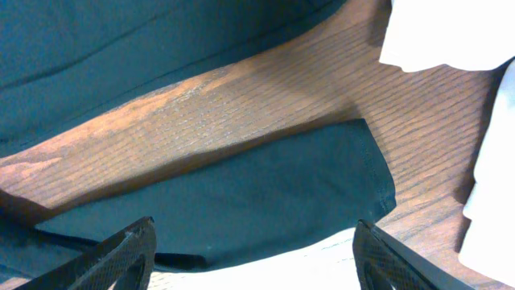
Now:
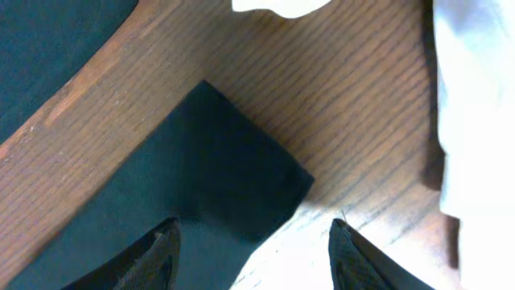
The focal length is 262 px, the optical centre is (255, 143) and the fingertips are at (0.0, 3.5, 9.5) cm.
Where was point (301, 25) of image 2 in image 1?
[408, 76]
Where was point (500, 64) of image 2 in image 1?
out of view
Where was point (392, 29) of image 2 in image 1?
[466, 96]
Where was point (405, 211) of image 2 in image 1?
[437, 211]
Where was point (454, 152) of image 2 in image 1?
[482, 182]
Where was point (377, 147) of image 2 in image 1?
[432, 168]
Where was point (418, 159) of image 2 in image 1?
[455, 181]
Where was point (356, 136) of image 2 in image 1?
[421, 157]
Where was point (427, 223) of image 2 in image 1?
[448, 222]
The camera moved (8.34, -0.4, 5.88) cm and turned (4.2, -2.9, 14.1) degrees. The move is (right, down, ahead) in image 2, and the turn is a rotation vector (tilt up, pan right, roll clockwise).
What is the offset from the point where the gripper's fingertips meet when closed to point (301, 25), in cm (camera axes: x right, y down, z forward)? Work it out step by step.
In image 1: (408, 76)
Lens distortion: small
With the camera's turn undone = (408, 76) rotated by (-4.2, 2.9, -14.1) degrees = (404, 57)
Disparity in x = 404 - 301 = 103 px
Pixels from centre = 404 - 255 = 149 px
Depth = (focal length * move right - pixels from centre * move ahead) / disparity = (262 * 8.34 - 149 * 5.88) / 103 = (2185.08 - 876.12) / 103 = 1308.96 / 103 = 12.7 cm
Right of the camera = (x - centre x) * depth / focal length = (301 - 255) * 12.7 / 262 = 2.2 cm
Down from the camera = (y - centre y) * depth / focal length = (25 - 143) * 12.7 / 262 = -5.7 cm
From the fingertips = (right, down, depth) - fingertips = (2.2, -5.7, 12.7) - (0.0, 3.5, 9.5) = (2.2, -9.2, 3.2) cm
Between the fingers? no
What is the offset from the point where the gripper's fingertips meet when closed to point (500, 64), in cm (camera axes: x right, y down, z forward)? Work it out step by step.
In image 1: out of view, so can't triangulate
Depth: about 10.6 cm
Right of the camera: about 10.1 cm
Down from the camera: about -3.3 cm
From the fingertips = (right, down, depth) - fingertips = (10.1, -3.3, 10.6) - (0.0, 3.5, 9.5) = (10.1, -6.8, 1.1) cm
Between the fingers? no
